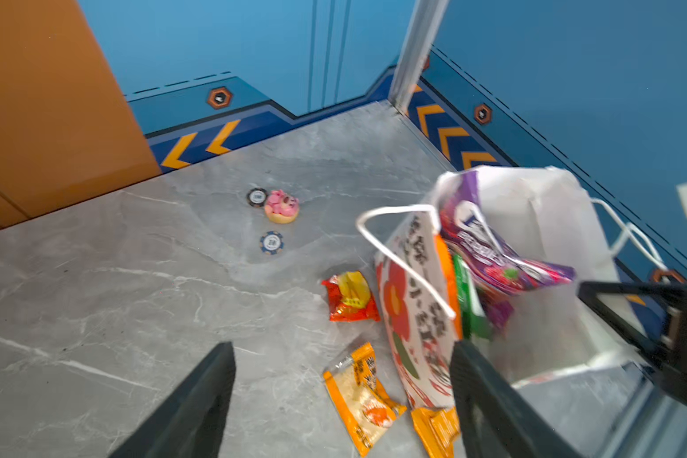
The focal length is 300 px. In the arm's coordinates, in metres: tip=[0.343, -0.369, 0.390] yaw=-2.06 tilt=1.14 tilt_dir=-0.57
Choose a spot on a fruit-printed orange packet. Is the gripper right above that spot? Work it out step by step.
Fruit-printed orange packet: at (367, 410)
Spot straight below the gripper: (292, 421)
Offset right in the image ≈ 0.095 m
Offset up in the image ≈ 0.010 m
Image right, in the arm's axes = (cos(yaw), sin(yaw)) = (cos(-2.06), sin(-2.06)) = (-0.470, -0.883)
Image up, in the arm's axes = (-sin(yaw), cos(yaw)) = (0.883, -0.470)
Move = offset right × image right + offset up × image up = 0.095 × (-0.470, -0.883) + 0.010 × (0.883, -0.470) = (-0.036, -0.089) m
Target = tip + move = (0.343, -0.369) + (-0.036, -0.089) = (0.307, -0.458) m
Distance to move = √((-0.036)² + (-0.089)²) = 0.096 m
Lined up (within 0.02 m)? 0.096 ≥ 0.02, so no
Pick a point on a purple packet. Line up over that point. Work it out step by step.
Purple packet: at (506, 273)
Spot straight below the gripper: (292, 421)
Offset right in the image ≈ 0.189 m
Offset up in the image ≈ 0.101 m
Image right, in the arm's axes = (cos(yaw), sin(yaw)) = (cos(-2.06), sin(-2.06)) = (-0.470, -0.883)
Image up, in the arm's axes = (-sin(yaw), cos(yaw)) = (0.883, -0.470)
Move = offset right × image right + offset up × image up = 0.189 × (-0.470, -0.883) + 0.101 × (0.883, -0.470) = (0.000, -0.214) m
Target = tip + move = (0.343, -0.369) + (0.000, -0.214) = (0.343, -0.583) m
Distance to move = √(0.000² + (-0.214)²) = 0.214 m
Already lined up (within 0.02 m)? 0.214 ≥ 0.02, so no
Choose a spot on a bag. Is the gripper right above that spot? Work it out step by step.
Bag: at (554, 340)
Spot straight below the gripper: (292, 421)
Offset right in the image ≈ 0.242 m
Offset up in the image ≈ 0.052 m
Image right, in the arm's axes = (cos(yaw), sin(yaw)) = (cos(-2.06), sin(-2.06)) = (-0.470, -0.883)
Image up, in the arm's axes = (-sin(yaw), cos(yaw)) = (0.883, -0.470)
Move = offset right × image right + offset up × image up = 0.242 × (-0.470, -0.883) + 0.052 × (0.883, -0.470) = (-0.068, -0.238) m
Target = tip + move = (0.343, -0.369) + (-0.068, -0.238) = (0.275, -0.607) m
Distance to move = √((-0.068)² + (-0.238)²) = 0.248 m
Lined up (within 0.02 m)? 0.248 ≥ 0.02, so no
